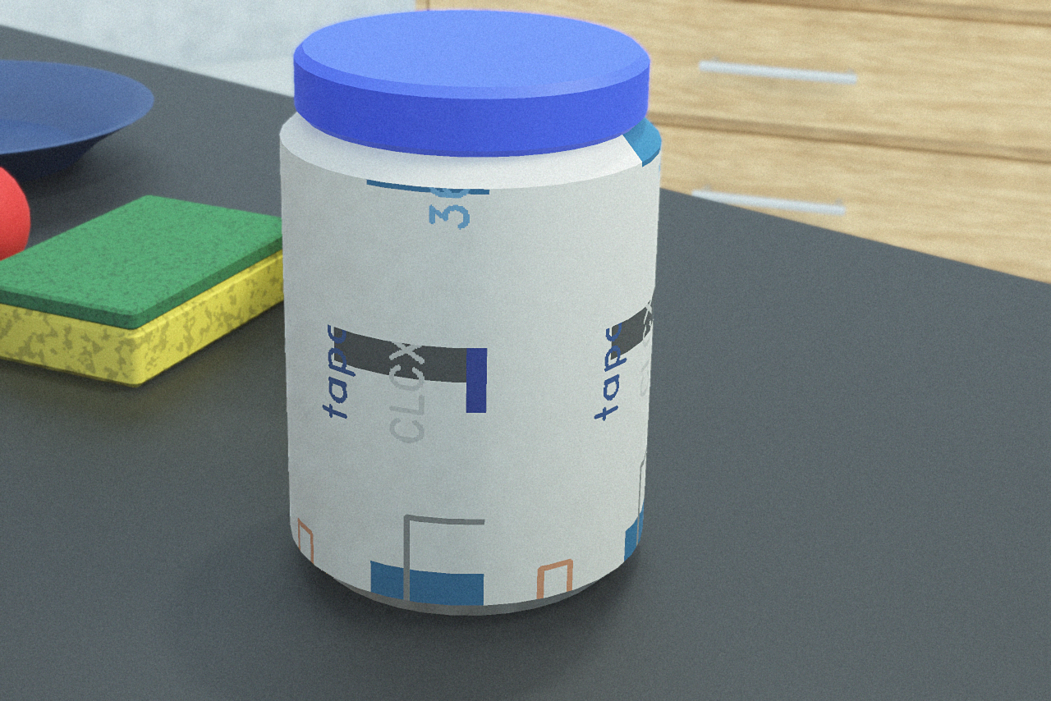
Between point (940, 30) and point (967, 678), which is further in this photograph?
point (940, 30)

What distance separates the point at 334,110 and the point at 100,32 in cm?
363.6

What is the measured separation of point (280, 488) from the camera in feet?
1.624

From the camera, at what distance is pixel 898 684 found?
41.3 centimetres

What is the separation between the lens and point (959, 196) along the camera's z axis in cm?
198.9

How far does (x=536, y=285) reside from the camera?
403 millimetres

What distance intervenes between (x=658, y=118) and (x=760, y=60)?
13.3cm

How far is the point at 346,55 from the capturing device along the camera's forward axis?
1.355 feet

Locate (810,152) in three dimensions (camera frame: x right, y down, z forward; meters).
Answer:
(0.300, -0.209, 2.019)

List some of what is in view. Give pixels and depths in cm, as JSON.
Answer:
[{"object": "sponge", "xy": [139, 288], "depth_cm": 56.1}]

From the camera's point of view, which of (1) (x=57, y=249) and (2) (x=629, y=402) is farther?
(1) (x=57, y=249)

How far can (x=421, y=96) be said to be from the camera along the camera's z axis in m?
0.390

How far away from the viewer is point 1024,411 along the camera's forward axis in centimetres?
55.2

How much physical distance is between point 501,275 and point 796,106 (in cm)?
164.9

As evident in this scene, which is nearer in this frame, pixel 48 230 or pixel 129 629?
pixel 129 629

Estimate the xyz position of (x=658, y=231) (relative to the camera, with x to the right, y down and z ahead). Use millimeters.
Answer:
(49, -44, 698)

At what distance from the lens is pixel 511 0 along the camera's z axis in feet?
6.747

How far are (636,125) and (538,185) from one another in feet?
0.125
